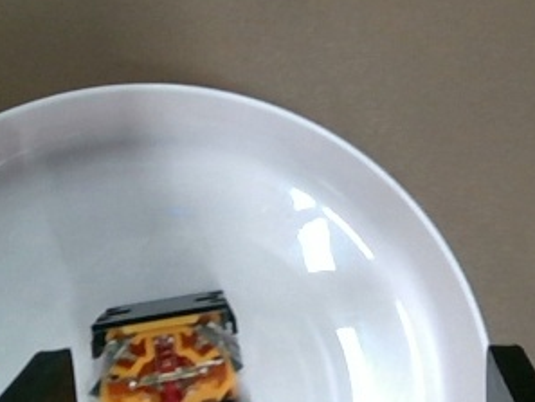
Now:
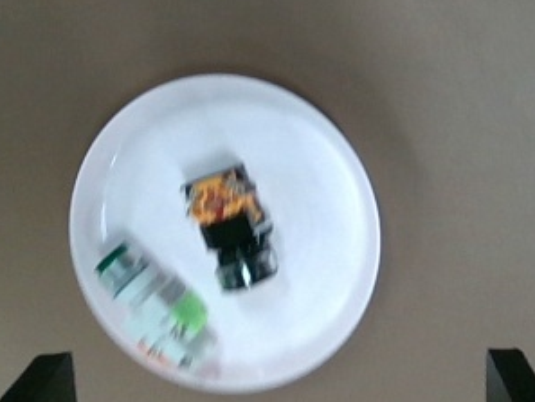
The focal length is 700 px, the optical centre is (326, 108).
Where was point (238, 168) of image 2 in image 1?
[224, 301]
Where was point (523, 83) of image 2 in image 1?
out of view
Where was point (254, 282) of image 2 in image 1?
out of view
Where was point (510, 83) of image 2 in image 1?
out of view
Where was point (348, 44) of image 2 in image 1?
[471, 99]
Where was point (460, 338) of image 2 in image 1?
out of view
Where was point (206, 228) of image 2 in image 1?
out of view
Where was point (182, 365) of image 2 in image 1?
out of view
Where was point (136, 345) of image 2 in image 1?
out of view
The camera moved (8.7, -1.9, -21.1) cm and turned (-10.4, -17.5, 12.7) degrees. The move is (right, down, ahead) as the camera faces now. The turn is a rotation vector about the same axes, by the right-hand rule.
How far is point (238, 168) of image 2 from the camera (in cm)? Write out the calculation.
Same point in image 1: (224, 301)
Lens distortion: small
Without the rotation = (224, 301) rotated by (10.4, 17.5, -12.7) degrees = (468, 164)
Shift in x = 468 - 238 = 230 px
Pixels from centre = 468 - 326 = 142 px
Depth = (focal length · move right - pixels from centre · move ahead) / shift = (700 · 8.7 - 142 · (-21.1)) / 230 = (6090 - (-2996.2)) / 230 = 9086.2 / 230 = 39.5 cm
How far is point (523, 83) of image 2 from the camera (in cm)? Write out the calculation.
Same point in image 1: out of view, so can't triangulate
Estimated depth ≈ 38.5 cm
